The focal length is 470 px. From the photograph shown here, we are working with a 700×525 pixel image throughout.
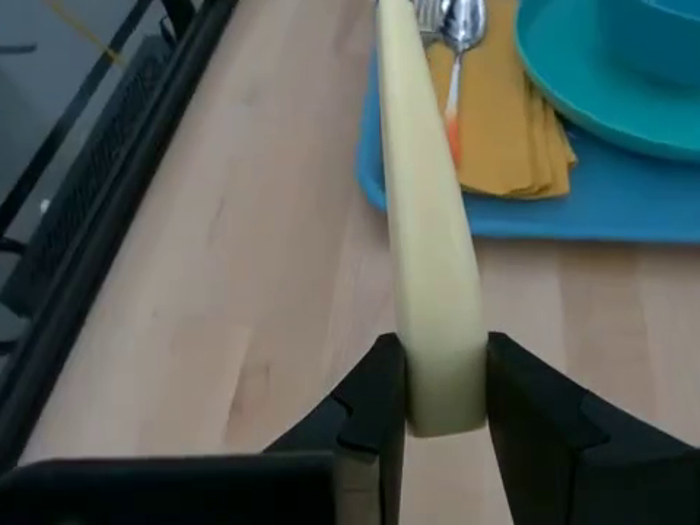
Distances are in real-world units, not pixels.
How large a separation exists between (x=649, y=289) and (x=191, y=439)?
11.19 inches

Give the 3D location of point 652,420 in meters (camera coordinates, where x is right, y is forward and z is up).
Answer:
(0.161, 0.235, -0.084)

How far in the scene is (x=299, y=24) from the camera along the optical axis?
465 mm

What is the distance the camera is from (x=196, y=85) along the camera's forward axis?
0.436 m

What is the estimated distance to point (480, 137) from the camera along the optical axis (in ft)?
1.111

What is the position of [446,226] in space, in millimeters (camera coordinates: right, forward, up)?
(23, 109, 8)

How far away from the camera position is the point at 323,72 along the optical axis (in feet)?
1.390

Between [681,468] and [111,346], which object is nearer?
[681,468]

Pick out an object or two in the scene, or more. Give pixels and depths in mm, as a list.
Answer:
- cream-handled utensil (428, 219): 110 mm

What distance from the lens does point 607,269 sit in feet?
0.929

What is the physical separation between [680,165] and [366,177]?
221 millimetres

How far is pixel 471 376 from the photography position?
0.097 meters

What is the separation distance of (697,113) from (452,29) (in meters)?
0.205

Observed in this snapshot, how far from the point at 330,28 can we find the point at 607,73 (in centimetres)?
25.4

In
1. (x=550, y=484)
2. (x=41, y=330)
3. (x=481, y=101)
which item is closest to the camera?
(x=550, y=484)

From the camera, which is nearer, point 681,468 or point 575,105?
point 681,468

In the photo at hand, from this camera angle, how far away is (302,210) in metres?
0.345

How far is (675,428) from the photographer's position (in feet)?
0.757
